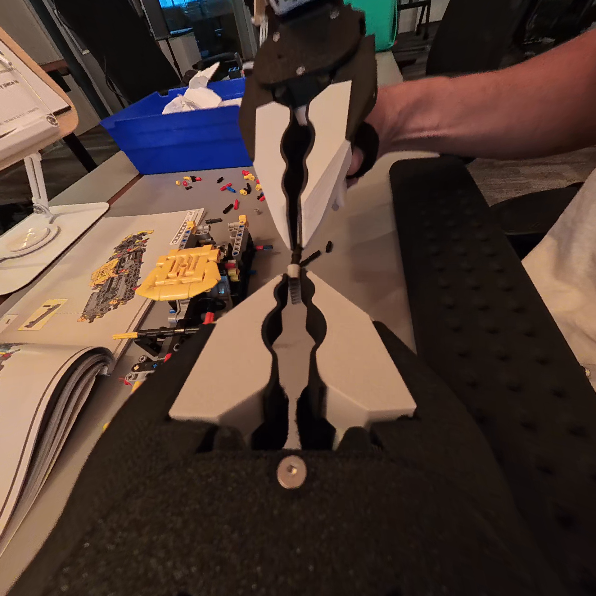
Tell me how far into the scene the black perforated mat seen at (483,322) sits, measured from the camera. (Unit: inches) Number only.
7.5
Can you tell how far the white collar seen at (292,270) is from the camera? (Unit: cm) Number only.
13.9
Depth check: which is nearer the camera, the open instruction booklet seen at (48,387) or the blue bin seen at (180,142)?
open instruction booklet
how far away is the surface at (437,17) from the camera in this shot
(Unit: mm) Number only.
4442
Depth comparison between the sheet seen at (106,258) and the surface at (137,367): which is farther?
sheet seen at (106,258)
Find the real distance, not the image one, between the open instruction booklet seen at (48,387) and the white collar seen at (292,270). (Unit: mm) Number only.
212
